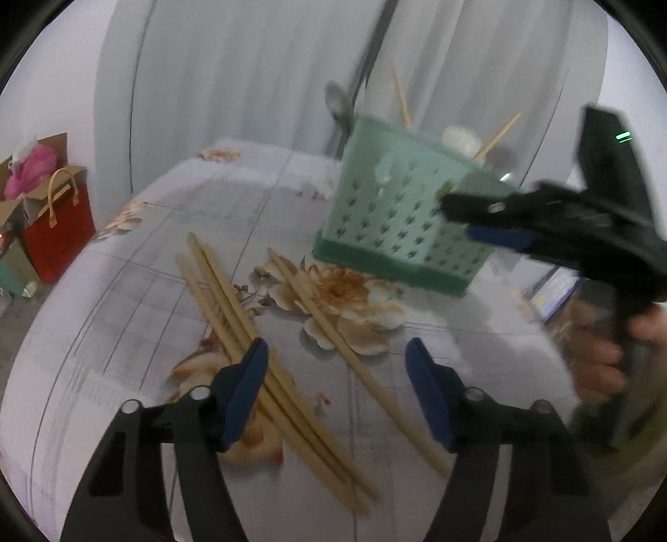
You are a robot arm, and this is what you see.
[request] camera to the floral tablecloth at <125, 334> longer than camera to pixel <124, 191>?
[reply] no
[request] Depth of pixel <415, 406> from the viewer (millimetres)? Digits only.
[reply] 156
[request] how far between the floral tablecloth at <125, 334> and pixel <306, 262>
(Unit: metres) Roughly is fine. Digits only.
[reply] 0.17
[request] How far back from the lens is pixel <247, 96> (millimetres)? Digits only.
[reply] 730
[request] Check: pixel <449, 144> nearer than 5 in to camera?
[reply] no
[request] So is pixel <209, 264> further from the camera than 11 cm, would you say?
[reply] yes
